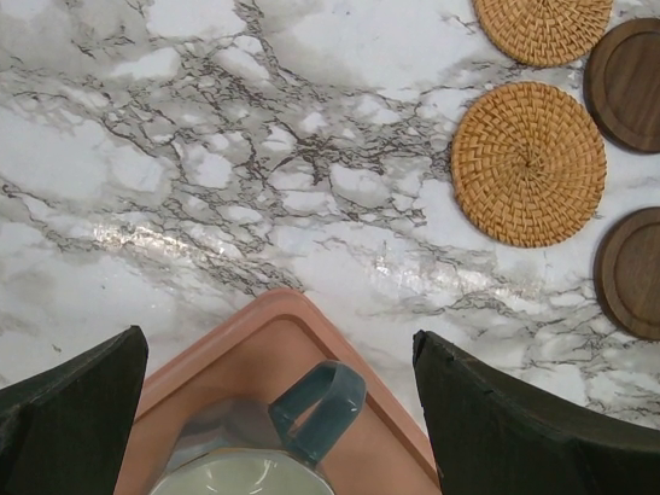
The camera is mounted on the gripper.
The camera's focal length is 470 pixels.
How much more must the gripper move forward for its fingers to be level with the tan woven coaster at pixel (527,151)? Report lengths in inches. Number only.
7.1
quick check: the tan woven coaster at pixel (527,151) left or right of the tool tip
right
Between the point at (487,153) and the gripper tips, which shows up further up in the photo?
the point at (487,153)
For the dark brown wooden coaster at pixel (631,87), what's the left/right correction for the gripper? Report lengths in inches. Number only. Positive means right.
+9.0
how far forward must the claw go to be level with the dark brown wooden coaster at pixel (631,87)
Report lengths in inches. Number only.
8.6
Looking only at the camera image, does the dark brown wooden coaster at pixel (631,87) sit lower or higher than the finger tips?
higher
